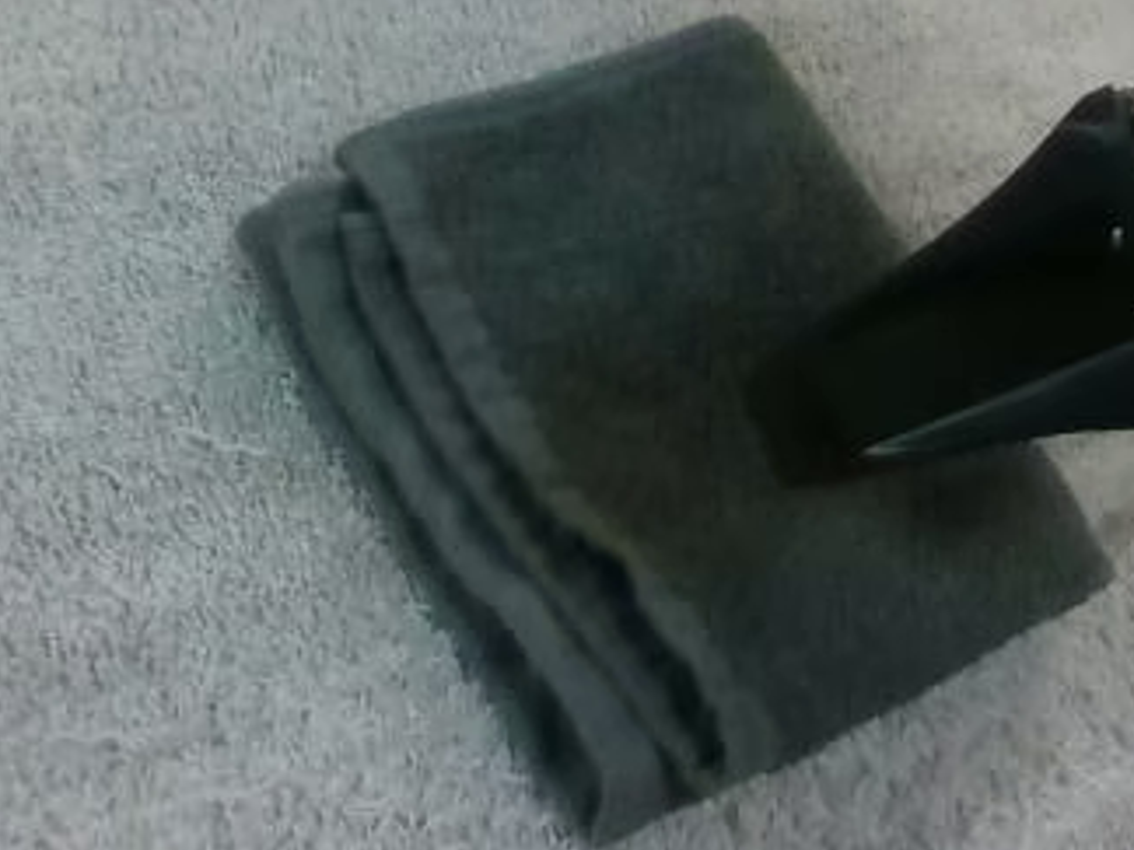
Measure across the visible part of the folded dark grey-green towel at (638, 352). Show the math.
Physical size ≈ 13.7 cm
Edges: (488, 93), (855, 726)
Size in the image = √((855 - 488)² + (726 - 93)²) = 732 px
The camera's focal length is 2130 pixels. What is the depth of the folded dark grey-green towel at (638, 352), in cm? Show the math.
Depth = focal length · physical size / size in the image = 2130 · 13.7 / 732 = 39.9 cm
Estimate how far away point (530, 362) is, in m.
0.38
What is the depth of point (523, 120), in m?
0.40
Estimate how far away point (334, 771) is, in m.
0.35
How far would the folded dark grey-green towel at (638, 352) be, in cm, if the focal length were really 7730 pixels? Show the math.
Depth = focal length · physical size / size in the image = 7730 · 13.7 / 732 = 144.7 cm
